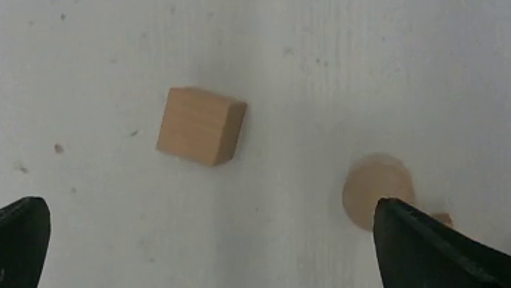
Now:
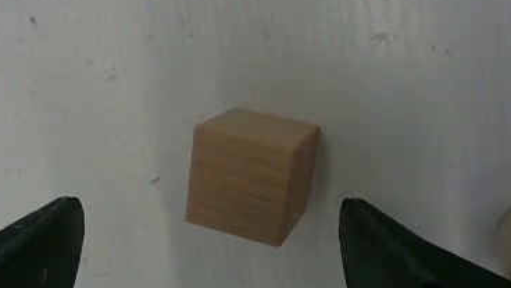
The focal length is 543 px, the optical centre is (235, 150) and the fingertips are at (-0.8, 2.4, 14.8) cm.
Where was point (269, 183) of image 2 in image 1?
[211, 126]
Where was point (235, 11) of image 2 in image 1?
[202, 25]
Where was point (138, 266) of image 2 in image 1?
[113, 192]
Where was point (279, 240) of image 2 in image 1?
[214, 162]
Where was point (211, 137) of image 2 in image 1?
[180, 94]
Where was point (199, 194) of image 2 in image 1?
[166, 129]
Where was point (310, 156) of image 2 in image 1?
[239, 118]
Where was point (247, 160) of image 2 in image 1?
[200, 110]
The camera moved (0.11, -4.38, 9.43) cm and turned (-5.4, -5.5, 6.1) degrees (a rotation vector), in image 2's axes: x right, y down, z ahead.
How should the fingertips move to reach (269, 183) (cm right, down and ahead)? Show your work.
In image 1: (211, 126)
Lens distortion: small
With the camera's turn undone = (211, 126) rotated by (5.4, 5.5, -6.1) degrees = (258, 74)
Parallax in y = 74 − 183 = -109 px
Pixels from centre = 74 − 150 = -76 px
Depth = (focal length × move down − pixels from centre × move ahead) / parallax = (543 × (-4.38) − (-76) × 9.43) / (-109) = (-2378.34 − (-716.68)) / (-109) = -1661.66 / (-109) = 15.2 cm
Right of the camera = (x − centre x) × depth / focal length = (269 − 235) × 15.2 / 543 = 1.0 cm
Down from the camera = (y − centre y) × depth / focal length = (183 − 150) × 15.2 / 543 = 0.9 cm
Offset = (right, down, depth) − fingertips = (1.0, 0.9, 15.2) − (-0.8, 2.4, 14.8) = (1.8, -1.5, 0.4) cm
Would the fingertips close on that exact spot? maybe
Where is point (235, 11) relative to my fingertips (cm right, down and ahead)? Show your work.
In image 1: (202, 25)
Lens distortion: small
With the camera's turn undone = (202, 25) rotated by (5.4, 5.5, -6.1) degrees = (238, -28)
Parallax in y = -28 − 11 = -39 px
Pixels from centre = -28 − 150 = -178 px
Depth = (focal length × move down − pixels from centre × move ahead) / parallax = (543 × (-4.38) − (-178) × 9.43) / (-39) = (-2378.34 − (-1678.54)) / (-39) = -699.8 / (-39) = 17.9 cm
Right of the camera = (x − centre x) × depth / focal length = (235 − 235) × 17.9 / 543 = 0.0 cm
Down from the camera = (y − centre y) × depth / focal length = (11 − 150) × 17.9 / 543 = -4.6 cm
Offset = (right, down, depth) − fingertips = (0.0, -4.6, 17.9) − (-0.8, 2.4, 14.8) = (0.8, -7.0, 3.1) cm
Would the fingertips close on that exact spot? no
